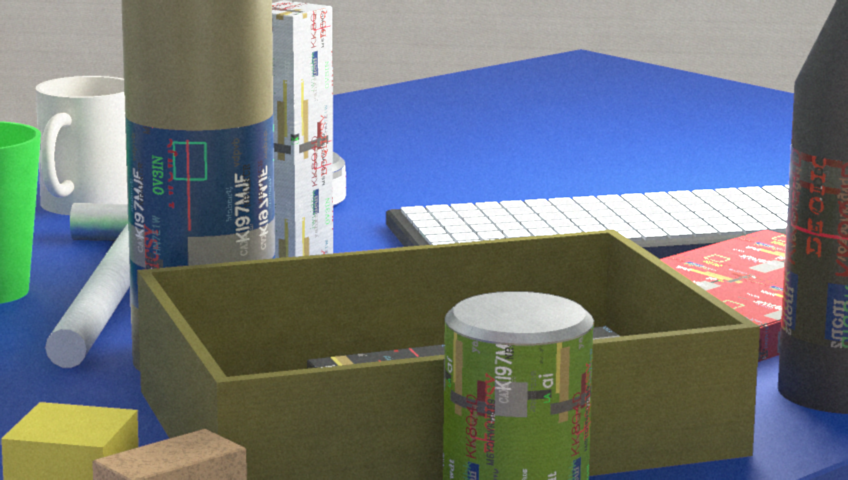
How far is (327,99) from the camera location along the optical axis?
58.36 inches

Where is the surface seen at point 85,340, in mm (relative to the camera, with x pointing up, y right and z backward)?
(-61, -205, -1344)

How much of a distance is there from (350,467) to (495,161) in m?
0.734

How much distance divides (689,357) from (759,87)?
98.3 cm

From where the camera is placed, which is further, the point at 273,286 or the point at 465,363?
the point at 273,286

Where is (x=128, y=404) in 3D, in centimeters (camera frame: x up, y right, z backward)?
(-9.6, -17.2, -129.0)

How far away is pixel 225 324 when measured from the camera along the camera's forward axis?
1309 millimetres

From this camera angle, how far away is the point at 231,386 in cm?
111.0

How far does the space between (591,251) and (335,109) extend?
69.3 centimetres

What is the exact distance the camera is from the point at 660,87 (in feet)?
6.988

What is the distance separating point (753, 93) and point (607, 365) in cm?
97.8

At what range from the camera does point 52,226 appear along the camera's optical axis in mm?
1649

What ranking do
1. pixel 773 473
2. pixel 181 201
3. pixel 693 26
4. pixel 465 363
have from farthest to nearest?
pixel 693 26, pixel 181 201, pixel 773 473, pixel 465 363

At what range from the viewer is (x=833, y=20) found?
4.099 feet

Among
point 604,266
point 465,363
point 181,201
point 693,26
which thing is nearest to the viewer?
point 465,363

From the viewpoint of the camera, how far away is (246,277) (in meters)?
1.305

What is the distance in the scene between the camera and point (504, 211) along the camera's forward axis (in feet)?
5.364

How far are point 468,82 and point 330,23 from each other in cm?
68.2

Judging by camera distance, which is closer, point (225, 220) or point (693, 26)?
point (225, 220)

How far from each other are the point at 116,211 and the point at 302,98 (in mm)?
215

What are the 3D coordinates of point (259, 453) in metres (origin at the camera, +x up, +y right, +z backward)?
(-0.108, -0.083, -1.125)

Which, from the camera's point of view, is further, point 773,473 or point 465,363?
point 773,473

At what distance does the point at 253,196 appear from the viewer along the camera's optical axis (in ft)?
4.295
